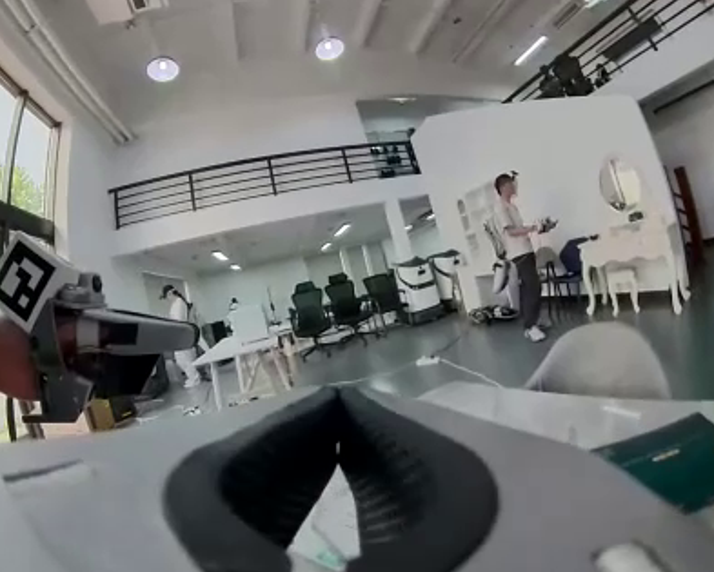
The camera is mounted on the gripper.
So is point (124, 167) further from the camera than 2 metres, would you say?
Yep.
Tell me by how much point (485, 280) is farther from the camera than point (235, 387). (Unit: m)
Roughly 0.69 metres.
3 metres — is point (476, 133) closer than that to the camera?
Nope.
